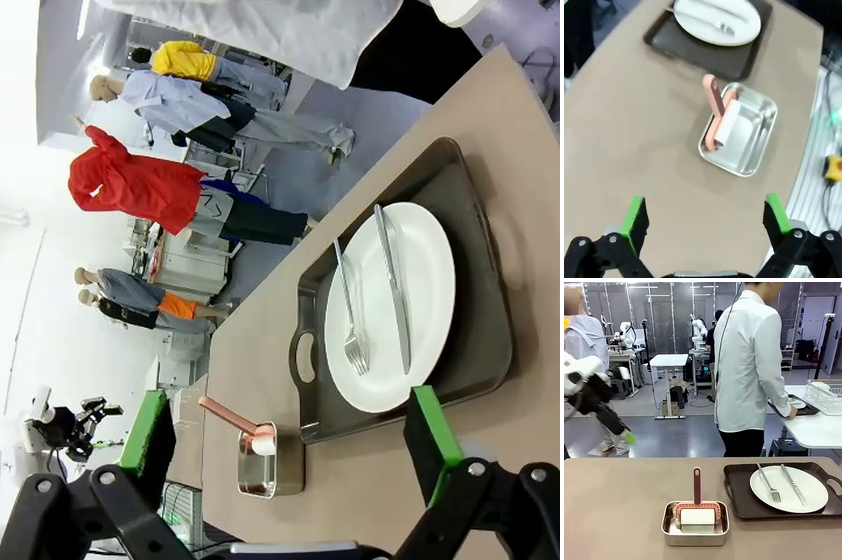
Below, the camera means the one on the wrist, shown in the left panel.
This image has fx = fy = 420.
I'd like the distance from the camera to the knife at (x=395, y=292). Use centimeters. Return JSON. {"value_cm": 48.4}
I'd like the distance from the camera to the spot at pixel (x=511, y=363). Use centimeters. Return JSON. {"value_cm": 33.4}
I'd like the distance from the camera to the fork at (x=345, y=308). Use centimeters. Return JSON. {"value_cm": 58.6}
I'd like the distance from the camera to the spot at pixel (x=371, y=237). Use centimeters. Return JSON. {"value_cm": 55.8}
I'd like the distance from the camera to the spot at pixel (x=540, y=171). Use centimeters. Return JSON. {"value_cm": 33.7}
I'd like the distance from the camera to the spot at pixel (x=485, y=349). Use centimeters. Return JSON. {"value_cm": 36.3}
